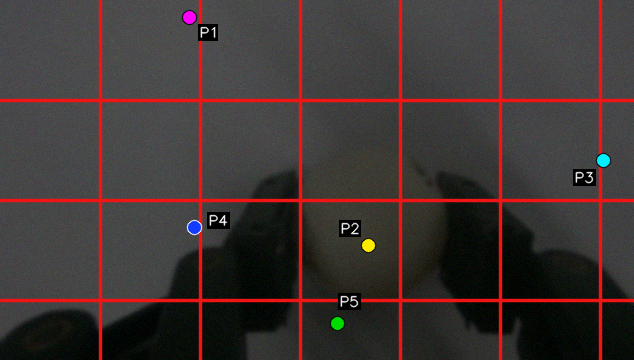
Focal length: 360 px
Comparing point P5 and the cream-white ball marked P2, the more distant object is point P5.
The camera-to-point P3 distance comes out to 0.117 metres.
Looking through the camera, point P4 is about 0.116 metres away.
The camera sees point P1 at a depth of 0.122 metres.
